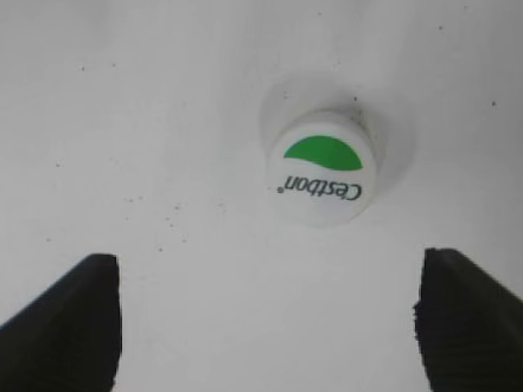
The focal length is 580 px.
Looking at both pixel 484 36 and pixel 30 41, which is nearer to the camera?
pixel 484 36

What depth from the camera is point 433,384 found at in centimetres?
11.4

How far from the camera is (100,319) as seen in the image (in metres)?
0.109

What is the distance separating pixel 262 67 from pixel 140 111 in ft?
0.127

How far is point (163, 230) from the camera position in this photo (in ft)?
0.600

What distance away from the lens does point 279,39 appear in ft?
0.516

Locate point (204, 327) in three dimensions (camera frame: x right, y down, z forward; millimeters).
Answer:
(-18, 43, 192)

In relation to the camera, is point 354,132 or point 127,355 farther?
point 127,355

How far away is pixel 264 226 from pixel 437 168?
0.053 meters

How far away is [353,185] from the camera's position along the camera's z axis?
0.158 meters

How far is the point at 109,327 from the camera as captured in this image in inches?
4.51

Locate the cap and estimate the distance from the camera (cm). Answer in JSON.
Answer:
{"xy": [322, 165], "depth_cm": 15.7}

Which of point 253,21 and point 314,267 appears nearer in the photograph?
point 253,21

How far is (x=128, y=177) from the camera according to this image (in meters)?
0.179

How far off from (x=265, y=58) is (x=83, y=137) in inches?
2.38

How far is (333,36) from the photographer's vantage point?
0.507ft

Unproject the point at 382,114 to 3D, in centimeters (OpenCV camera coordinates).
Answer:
(3.4, -2.3, 16.0)

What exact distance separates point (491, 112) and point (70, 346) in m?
0.119
